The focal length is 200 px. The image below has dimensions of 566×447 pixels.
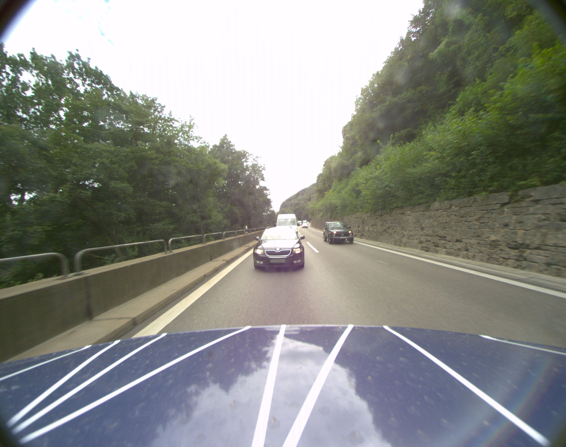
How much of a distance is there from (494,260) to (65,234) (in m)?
16.9

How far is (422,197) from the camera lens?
1008 centimetres

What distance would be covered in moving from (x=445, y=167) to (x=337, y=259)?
600 cm

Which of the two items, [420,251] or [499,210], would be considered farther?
[420,251]

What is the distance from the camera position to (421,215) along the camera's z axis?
976 cm

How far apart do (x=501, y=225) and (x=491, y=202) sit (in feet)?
2.86

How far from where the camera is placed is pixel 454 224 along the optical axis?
25.3 ft

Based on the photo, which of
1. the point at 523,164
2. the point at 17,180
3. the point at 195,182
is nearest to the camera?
the point at 523,164

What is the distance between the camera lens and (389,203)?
13.7m

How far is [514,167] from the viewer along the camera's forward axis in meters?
5.99

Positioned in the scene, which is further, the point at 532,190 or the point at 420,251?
the point at 420,251

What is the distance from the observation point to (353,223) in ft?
66.0

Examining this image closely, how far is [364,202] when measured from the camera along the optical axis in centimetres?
1856

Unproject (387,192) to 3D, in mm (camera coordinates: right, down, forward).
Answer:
(6523, -2070, 12478)

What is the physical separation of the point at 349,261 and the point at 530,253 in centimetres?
505

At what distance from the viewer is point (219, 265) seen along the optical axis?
790 centimetres

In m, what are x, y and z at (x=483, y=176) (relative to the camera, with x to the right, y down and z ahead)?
(6.92, -1.73, 6.90)

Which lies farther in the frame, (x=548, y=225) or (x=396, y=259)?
(x=396, y=259)

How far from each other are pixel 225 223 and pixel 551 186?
25.0m

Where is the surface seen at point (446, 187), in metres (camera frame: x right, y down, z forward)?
(6.96, -1.63, 8.54)

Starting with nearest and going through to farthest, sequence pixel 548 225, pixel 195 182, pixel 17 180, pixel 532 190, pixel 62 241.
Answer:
pixel 548 225 < pixel 532 190 < pixel 17 180 < pixel 62 241 < pixel 195 182

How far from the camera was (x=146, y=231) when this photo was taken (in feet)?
40.9

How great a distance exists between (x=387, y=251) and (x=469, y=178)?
5.05 m
